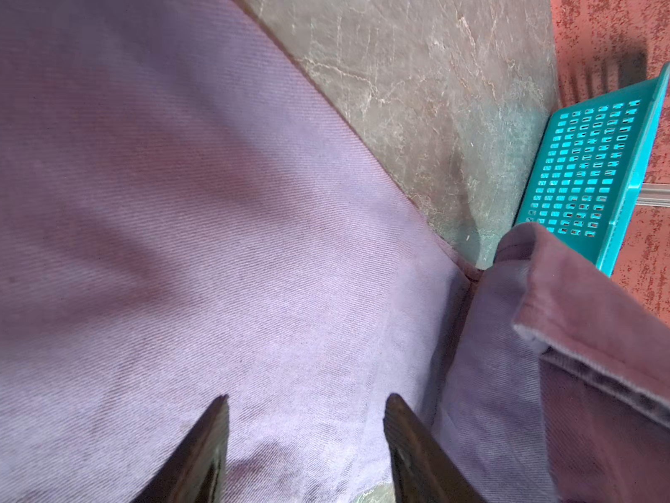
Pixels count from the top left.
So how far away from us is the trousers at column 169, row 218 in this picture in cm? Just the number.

10.6

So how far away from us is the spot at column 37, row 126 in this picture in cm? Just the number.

7.5

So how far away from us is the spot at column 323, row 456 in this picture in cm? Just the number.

17.8

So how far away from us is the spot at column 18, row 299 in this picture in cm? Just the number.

7.9

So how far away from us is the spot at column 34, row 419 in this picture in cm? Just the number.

8.6

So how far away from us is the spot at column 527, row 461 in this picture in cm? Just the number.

19.2

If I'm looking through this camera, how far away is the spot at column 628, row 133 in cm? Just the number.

37.9

